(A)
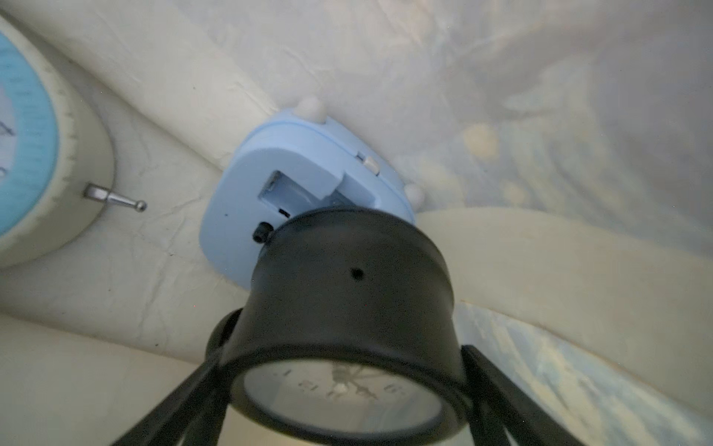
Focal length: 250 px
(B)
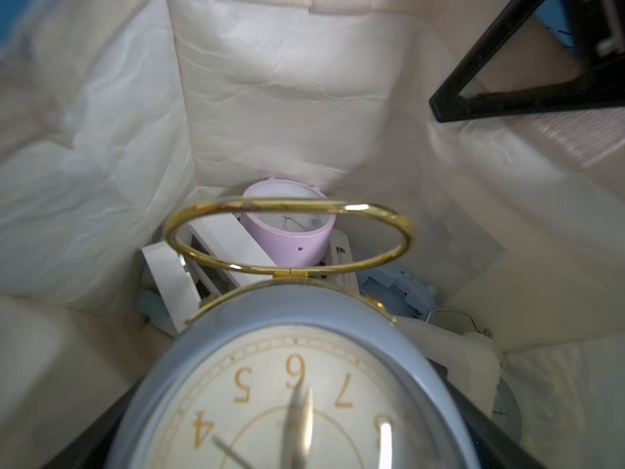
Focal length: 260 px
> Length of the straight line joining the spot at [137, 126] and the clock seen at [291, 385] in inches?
4.9
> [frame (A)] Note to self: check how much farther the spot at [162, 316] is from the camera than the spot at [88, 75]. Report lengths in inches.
1.1
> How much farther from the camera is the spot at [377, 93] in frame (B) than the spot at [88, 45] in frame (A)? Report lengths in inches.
3.3
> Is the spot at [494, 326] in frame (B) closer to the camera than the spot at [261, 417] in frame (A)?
nope
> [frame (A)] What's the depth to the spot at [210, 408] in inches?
3.1
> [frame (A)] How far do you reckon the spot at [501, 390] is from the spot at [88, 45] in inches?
7.5
